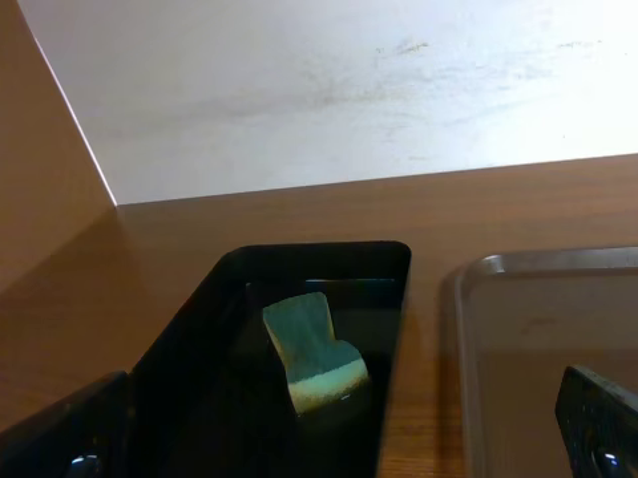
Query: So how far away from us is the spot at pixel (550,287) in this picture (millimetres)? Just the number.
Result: 348
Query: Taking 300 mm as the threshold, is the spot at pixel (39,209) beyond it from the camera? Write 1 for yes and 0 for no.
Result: 1
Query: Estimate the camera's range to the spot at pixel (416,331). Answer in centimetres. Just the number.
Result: 34.2
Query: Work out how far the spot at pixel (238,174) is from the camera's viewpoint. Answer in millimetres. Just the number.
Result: 688
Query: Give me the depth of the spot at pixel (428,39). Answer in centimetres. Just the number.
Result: 52.4
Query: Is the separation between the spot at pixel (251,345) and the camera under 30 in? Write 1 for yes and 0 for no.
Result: 1
